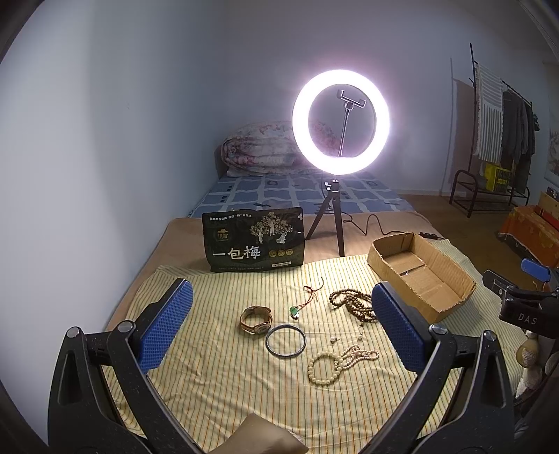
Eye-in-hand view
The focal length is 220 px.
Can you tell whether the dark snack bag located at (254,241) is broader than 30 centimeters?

nope

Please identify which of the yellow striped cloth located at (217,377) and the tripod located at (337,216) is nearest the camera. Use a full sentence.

From the camera's viewpoint, the closer of the yellow striped cloth located at (217,377) and the tripod located at (337,216) is the yellow striped cloth.

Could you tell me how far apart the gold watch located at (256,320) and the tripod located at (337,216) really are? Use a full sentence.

The distance of the gold watch located at (256,320) from the tripod located at (337,216) is about 33.2 centimeters.

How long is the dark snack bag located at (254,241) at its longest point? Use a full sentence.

The longest side of the dark snack bag located at (254,241) is approximately 23.5 centimeters.

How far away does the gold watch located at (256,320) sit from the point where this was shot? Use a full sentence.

The z-distance from the camera to the gold watch located at (256,320) is 38.2 centimeters.

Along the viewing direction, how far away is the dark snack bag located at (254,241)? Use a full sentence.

The distance from the camera to the dark snack bag located at (254,241) is 49.6 centimeters.

